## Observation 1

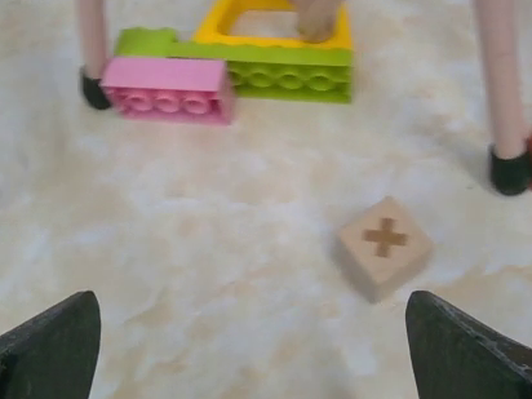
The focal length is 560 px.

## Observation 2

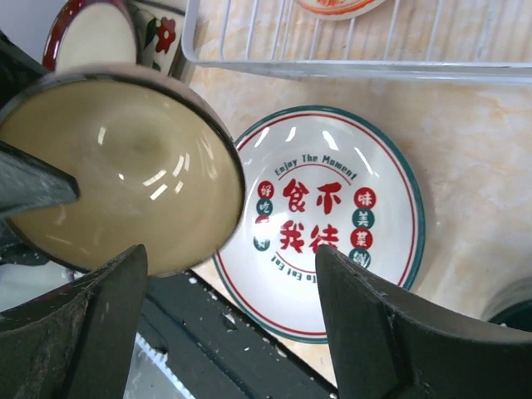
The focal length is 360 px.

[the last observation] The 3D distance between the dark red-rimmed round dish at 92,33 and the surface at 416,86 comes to 42.0 centimetres.
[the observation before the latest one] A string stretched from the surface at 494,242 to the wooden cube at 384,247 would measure 6.3 centimetres.
